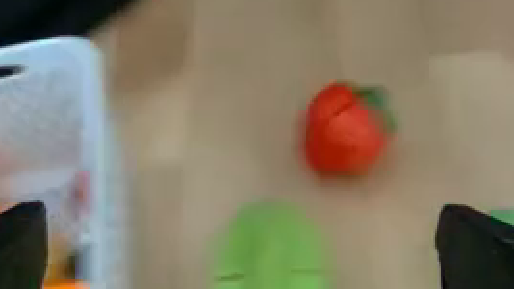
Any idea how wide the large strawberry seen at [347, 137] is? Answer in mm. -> around 41 millimeters
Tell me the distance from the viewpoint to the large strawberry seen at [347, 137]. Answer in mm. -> around 293 millimeters
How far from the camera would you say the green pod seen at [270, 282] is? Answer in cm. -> around 24.7 centimeters
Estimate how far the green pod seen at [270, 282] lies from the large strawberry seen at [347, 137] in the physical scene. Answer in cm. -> around 8.4 centimeters
